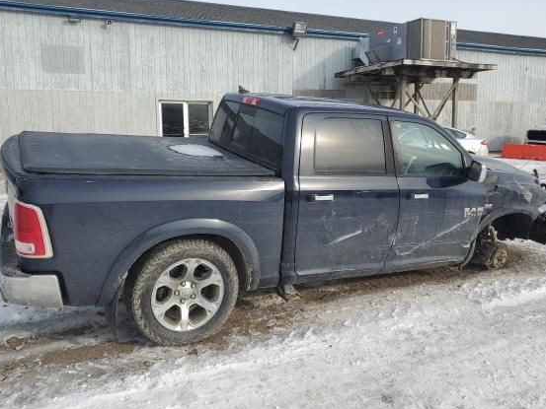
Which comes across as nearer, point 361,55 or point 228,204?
point 228,204

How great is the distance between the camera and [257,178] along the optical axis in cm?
344

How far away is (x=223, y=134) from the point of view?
4.67 m

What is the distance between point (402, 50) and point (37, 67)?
11470 millimetres

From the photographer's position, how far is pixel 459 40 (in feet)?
71.7

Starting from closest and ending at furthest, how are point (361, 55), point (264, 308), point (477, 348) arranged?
1. point (477, 348)
2. point (264, 308)
3. point (361, 55)

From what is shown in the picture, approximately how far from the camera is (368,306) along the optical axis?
13.6ft

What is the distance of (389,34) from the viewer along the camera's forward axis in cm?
1607

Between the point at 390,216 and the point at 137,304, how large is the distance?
2.14 metres

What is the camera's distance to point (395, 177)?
3.99m

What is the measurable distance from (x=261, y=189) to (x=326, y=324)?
125 cm

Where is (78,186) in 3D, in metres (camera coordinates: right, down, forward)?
(-1.19, -0.11, 2.88)

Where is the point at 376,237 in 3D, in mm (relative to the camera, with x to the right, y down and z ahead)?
(874, 274, 3953)

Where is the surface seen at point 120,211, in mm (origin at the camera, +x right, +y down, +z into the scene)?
(-972, 44, 3008)

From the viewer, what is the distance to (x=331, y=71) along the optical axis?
1750 cm

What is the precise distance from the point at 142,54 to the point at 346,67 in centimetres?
753

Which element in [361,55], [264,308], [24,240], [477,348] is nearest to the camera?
[24,240]

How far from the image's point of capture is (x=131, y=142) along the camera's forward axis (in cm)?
423

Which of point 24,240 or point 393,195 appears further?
point 393,195

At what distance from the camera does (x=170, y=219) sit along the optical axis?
3155mm

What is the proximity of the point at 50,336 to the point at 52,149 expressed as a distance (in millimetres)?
1398

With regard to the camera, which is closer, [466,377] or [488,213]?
[466,377]

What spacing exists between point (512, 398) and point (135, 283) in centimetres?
250
